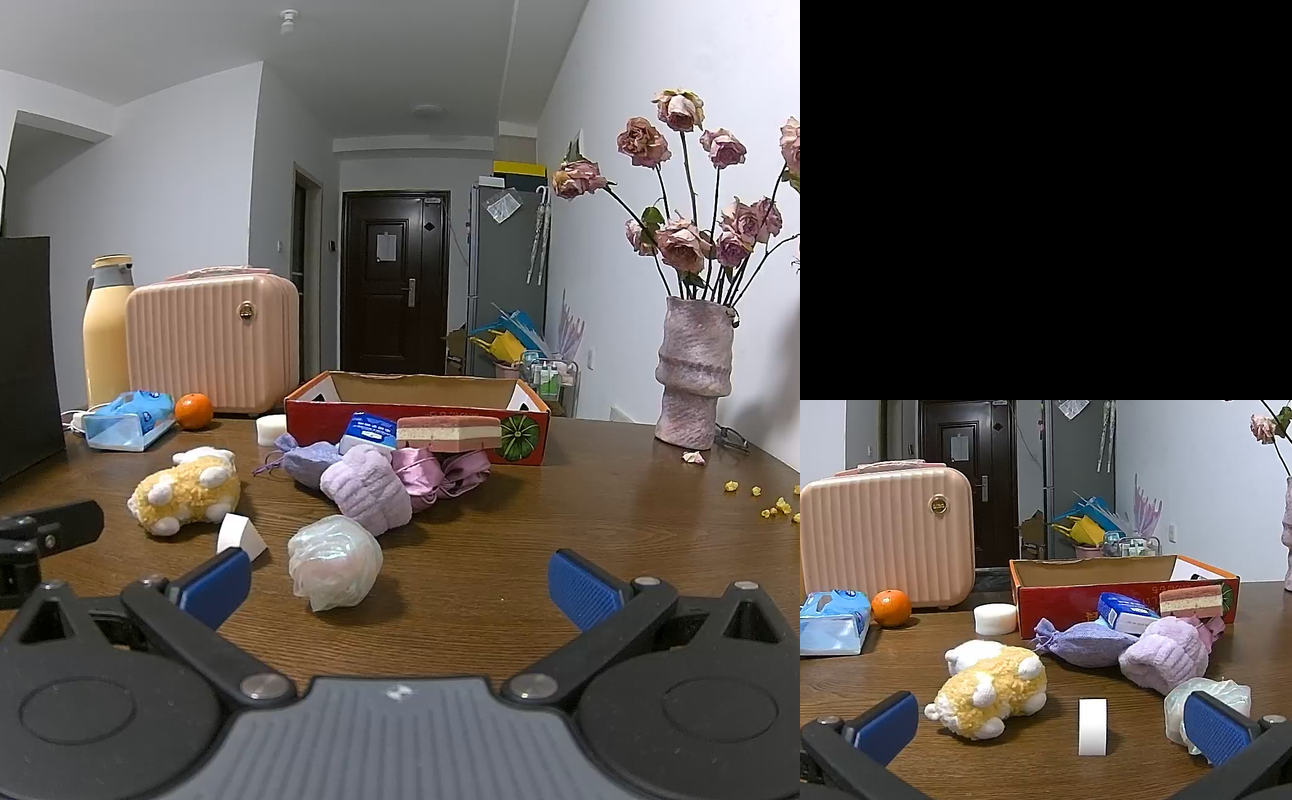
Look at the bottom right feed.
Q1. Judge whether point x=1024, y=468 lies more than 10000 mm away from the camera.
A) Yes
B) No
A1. B)

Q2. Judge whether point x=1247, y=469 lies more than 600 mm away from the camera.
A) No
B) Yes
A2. B)

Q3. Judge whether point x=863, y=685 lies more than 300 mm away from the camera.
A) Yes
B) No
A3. A)

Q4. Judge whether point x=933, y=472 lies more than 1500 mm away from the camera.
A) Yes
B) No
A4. B)

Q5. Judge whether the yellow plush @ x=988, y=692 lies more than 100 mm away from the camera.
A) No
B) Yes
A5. B)

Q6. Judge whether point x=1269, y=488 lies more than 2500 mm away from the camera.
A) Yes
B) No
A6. B)

